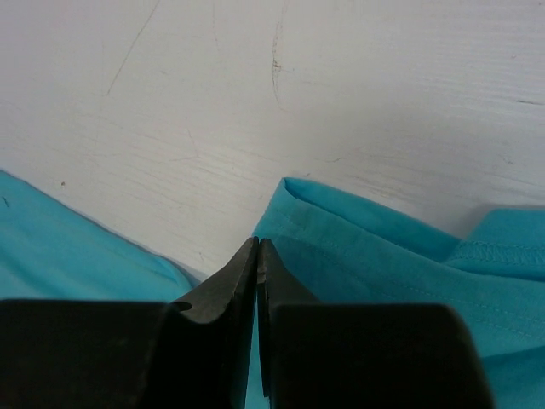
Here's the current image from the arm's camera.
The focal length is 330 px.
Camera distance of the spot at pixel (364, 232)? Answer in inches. It's about 5.5 inches away.
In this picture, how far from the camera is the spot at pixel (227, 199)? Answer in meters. About 0.173 meters from the camera.
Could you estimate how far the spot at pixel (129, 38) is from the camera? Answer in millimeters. Its depth is about 205 millimeters.
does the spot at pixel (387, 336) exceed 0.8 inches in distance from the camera yes
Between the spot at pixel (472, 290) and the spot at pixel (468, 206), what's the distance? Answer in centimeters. Around 3.1 centimeters, point to point.
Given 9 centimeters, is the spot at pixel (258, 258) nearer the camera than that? no
